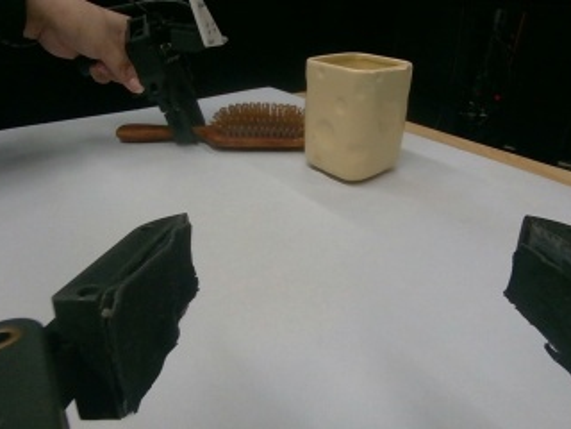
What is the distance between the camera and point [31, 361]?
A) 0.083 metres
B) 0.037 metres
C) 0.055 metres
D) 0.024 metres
C) 0.055 metres
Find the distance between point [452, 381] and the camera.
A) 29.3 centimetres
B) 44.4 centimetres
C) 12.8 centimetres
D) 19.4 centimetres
D) 19.4 centimetres
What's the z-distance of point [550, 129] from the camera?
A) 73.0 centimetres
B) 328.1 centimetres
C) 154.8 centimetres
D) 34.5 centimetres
C) 154.8 centimetres
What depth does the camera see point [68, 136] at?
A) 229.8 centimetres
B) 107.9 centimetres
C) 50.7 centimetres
C) 50.7 centimetres
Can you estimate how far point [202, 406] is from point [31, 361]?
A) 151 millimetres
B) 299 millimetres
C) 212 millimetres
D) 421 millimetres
A) 151 millimetres
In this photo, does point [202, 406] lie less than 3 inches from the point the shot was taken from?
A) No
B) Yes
A) No
